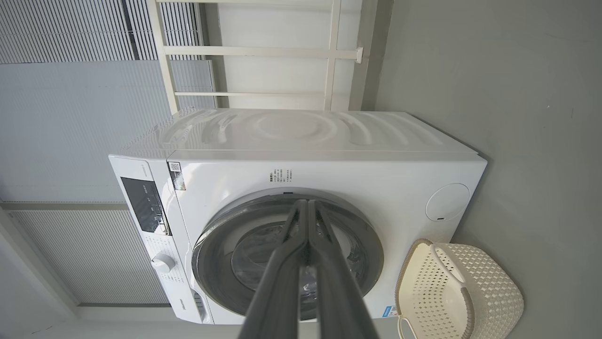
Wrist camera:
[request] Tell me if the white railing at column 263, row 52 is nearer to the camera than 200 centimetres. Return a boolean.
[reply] True
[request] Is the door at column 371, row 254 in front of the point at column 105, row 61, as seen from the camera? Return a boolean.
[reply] True
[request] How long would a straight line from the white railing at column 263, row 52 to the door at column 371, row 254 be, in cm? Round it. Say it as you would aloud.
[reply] Ninety-one centimetres.
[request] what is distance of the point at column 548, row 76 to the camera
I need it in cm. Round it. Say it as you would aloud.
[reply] Thirty-six centimetres.
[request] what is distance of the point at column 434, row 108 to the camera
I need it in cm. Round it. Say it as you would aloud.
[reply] Sixty-seven centimetres.
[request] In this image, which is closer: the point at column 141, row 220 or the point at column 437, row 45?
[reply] The point at column 141, row 220.
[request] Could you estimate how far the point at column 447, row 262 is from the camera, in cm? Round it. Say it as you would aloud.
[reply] Forty-seven centimetres.
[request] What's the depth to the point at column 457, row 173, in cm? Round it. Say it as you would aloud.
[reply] Forty-seven centimetres.
